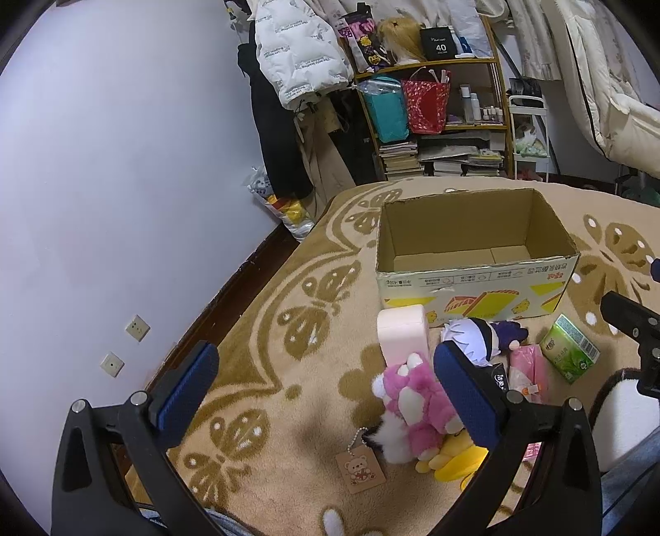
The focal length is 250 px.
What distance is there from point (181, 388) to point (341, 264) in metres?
0.416

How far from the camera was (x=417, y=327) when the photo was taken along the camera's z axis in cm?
23.7

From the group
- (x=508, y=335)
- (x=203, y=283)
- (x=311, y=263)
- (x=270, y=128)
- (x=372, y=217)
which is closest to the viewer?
(x=508, y=335)

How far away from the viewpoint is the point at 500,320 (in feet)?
0.887

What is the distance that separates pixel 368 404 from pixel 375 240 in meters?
0.307

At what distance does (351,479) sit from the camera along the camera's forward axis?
0.192 meters

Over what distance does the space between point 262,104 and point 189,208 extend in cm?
57.0

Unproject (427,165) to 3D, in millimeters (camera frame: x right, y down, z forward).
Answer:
(501, -518, 1126)

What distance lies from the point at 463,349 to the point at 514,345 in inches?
2.50

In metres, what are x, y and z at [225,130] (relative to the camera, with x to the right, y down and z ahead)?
(-0.506, -0.690, 1.060)

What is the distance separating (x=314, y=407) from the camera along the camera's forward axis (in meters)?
0.272

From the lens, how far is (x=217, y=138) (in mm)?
1038

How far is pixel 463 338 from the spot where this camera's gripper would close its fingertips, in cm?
17.9

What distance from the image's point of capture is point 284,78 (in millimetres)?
714

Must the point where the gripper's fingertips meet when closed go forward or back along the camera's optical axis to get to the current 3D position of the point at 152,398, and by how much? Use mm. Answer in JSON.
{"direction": "back", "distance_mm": 72}

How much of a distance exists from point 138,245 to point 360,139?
3.860ft

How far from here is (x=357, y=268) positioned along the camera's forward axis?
17.41 inches

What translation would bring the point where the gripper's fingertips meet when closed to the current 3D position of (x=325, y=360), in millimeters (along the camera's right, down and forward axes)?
(-1, 87, 194)

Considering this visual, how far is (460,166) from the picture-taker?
106.1 centimetres

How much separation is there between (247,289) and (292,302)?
0.924 meters

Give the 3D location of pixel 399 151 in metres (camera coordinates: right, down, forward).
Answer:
(0.347, -0.563, 1.094)

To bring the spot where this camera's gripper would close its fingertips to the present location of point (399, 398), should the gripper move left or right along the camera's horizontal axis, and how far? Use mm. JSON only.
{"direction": "right", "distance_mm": 72}

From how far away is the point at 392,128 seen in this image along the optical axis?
3.316 feet

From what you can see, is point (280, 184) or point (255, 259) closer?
point (280, 184)

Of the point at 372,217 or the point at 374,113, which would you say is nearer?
the point at 372,217

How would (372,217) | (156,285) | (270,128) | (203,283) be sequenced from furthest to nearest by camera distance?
(203,283)
(270,128)
(156,285)
(372,217)
